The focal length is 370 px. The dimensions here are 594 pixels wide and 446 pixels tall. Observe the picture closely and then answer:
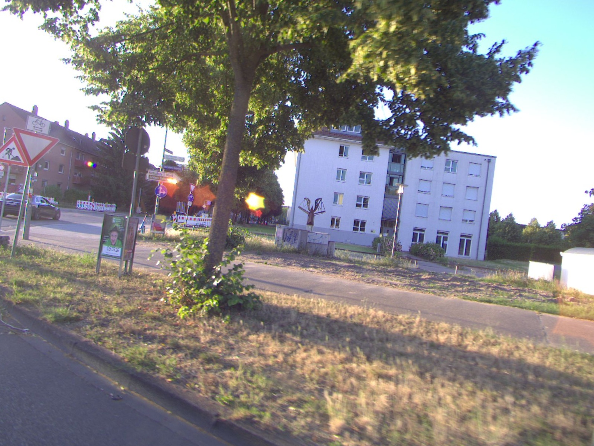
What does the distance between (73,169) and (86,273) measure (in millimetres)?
65023

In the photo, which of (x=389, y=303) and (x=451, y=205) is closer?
(x=389, y=303)

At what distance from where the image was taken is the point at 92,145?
74.4 meters

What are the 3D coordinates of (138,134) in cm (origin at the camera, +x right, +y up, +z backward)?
(-337, 181, -807)

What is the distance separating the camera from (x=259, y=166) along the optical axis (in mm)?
9396

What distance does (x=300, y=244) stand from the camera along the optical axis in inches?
755

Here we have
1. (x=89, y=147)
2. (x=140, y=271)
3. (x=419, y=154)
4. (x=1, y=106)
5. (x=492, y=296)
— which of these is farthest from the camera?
(x=89, y=147)

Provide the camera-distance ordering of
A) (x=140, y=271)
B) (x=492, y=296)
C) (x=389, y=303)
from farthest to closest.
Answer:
(x=492, y=296) > (x=140, y=271) > (x=389, y=303)

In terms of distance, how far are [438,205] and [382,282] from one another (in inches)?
1331

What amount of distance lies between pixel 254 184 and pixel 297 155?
7.65 metres

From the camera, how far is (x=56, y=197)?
53.9 meters

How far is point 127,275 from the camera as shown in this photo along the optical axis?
839cm

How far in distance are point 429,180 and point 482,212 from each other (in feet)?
24.2

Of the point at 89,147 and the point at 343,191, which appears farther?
the point at 89,147

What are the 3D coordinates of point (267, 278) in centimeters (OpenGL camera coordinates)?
(-80, -151, -1025)

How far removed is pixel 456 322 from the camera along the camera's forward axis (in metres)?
7.03

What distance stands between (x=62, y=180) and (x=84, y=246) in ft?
186

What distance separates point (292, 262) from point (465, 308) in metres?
7.08

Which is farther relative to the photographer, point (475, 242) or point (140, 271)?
point (475, 242)

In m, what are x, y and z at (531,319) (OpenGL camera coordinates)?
(5.44, -2.14, -8.15)

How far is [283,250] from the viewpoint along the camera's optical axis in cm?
1856

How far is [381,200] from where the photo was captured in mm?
42484

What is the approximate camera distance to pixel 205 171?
52.1 ft
